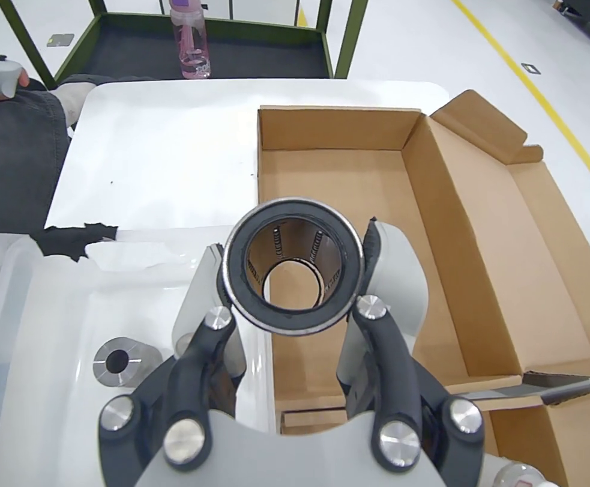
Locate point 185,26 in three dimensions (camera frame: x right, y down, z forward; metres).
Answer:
(-0.253, -0.497, 0.643)

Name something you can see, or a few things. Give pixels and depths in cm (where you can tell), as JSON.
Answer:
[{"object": "linear bearing", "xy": [290, 323]}, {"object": "cardboard box", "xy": [338, 197], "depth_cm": 36.7}]

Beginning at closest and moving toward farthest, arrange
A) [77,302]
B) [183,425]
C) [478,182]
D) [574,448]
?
1. [183,425]
2. [574,448]
3. [77,302]
4. [478,182]

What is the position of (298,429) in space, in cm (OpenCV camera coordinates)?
(0.2, 13.8, 21.0)

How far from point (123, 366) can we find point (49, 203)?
362mm

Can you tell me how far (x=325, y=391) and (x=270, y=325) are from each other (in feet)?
0.659

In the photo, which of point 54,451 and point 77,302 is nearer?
point 54,451

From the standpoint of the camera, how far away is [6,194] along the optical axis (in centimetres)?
37.6

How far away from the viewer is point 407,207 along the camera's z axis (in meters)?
0.366

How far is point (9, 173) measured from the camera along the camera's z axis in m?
0.376

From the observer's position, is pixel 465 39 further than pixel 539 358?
Yes

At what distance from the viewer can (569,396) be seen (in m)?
0.199

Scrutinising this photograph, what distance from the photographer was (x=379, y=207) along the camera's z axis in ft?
1.194

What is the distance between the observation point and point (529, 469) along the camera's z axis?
0.161m

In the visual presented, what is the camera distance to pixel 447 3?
2.126m

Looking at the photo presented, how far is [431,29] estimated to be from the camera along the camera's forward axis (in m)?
1.886

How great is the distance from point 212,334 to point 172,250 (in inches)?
7.29

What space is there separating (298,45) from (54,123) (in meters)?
0.686
